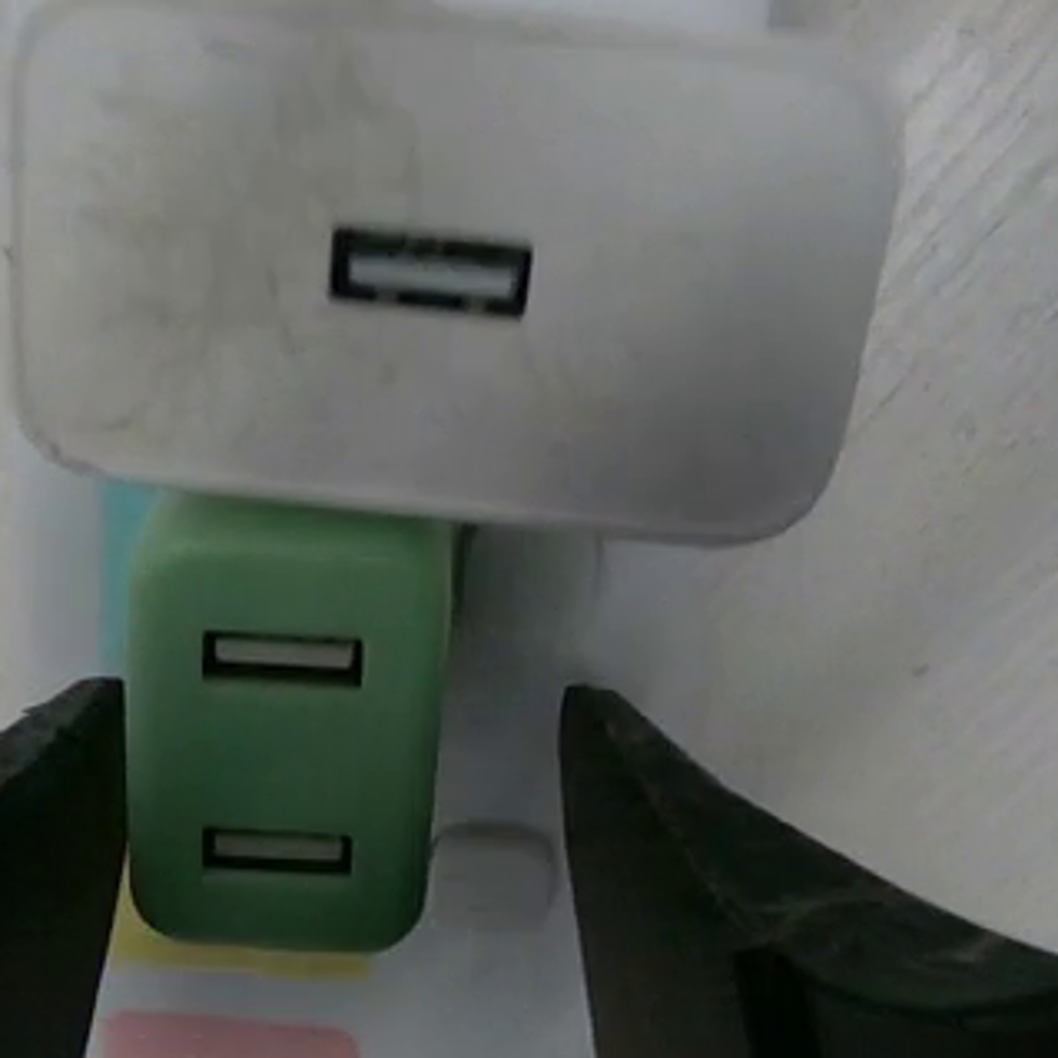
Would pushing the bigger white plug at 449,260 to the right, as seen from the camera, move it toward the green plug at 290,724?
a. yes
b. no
b. no

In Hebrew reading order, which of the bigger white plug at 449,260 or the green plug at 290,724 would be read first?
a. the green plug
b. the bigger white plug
b. the bigger white plug

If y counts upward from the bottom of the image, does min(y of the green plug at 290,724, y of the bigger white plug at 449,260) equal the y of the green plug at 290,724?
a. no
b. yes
b. yes

